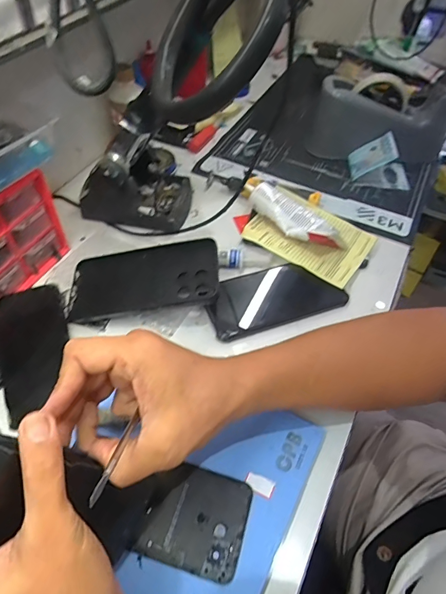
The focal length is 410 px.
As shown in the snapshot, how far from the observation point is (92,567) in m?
0.225

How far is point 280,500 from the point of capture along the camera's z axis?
0.342m

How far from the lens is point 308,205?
549 mm

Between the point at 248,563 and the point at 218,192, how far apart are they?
1.506ft

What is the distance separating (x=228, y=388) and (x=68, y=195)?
427mm

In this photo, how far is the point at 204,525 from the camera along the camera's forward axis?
0.324 m

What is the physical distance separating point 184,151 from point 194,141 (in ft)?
0.087

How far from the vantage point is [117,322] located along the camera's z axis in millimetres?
449

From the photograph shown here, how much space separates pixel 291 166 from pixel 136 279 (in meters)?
0.344

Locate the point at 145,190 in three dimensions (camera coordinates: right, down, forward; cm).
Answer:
(-11.0, -15.3, 58.0)

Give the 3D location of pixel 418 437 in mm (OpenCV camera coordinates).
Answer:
(265, 190, 550)

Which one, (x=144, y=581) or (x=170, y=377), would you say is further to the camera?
(x=144, y=581)

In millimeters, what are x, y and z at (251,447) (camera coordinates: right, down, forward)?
(26, 137, 369)

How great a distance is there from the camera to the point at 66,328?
438mm

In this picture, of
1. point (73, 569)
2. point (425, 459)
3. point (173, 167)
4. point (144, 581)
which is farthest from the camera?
point (173, 167)

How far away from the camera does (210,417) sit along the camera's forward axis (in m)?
0.276

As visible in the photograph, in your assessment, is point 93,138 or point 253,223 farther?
point 93,138

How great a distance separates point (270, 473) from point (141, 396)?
15.7cm

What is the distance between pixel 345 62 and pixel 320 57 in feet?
0.191

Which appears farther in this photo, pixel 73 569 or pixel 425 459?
pixel 425 459

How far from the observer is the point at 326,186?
633mm

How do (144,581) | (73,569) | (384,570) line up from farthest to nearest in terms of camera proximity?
(384,570) → (144,581) → (73,569)

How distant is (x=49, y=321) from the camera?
43.5 cm
